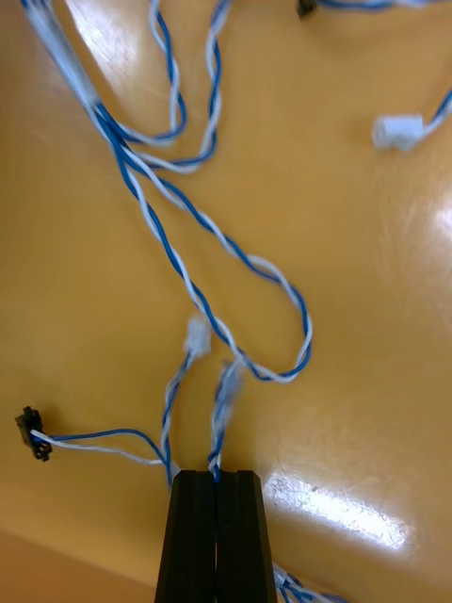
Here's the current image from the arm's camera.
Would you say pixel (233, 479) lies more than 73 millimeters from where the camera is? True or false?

True

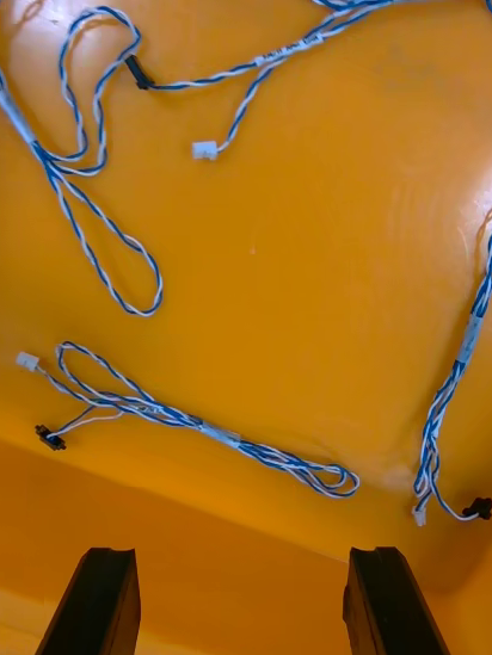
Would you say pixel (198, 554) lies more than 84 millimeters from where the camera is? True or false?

True

